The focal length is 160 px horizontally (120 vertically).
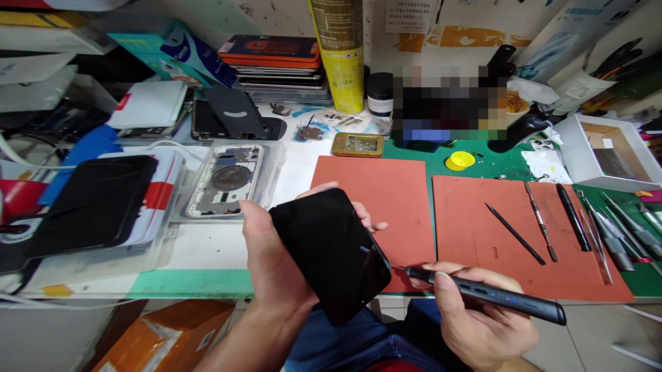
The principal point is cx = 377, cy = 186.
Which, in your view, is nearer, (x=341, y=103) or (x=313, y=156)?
(x=313, y=156)

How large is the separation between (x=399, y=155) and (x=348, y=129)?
0.12 meters

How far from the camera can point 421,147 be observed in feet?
1.02

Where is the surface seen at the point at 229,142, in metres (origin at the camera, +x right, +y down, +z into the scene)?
(-0.245, -0.097, 0.273)

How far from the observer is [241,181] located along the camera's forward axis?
23.6 cm

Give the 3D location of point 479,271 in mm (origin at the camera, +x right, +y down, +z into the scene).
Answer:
(95, 105, 153)

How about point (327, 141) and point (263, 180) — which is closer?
point (263, 180)

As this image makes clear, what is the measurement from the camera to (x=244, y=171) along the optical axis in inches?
9.55

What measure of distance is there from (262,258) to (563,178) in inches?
18.59

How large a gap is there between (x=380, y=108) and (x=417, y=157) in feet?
0.48

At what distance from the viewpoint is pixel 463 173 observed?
298mm

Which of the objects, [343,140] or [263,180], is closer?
[263,180]

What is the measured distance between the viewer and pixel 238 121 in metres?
0.26

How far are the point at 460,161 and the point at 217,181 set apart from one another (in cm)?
37.5

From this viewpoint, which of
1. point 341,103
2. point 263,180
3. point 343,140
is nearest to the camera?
point 263,180

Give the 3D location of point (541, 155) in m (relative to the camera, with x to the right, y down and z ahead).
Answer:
(0.320, -0.080, 0.320)

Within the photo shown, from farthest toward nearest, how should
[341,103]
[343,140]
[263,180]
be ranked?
[341,103] → [343,140] → [263,180]

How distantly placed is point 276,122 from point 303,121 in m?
0.05

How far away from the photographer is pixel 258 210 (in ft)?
0.40

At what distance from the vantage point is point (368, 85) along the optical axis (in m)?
0.29

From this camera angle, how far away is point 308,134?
308 millimetres

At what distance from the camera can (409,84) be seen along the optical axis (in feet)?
0.95

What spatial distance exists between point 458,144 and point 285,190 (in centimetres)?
33.5
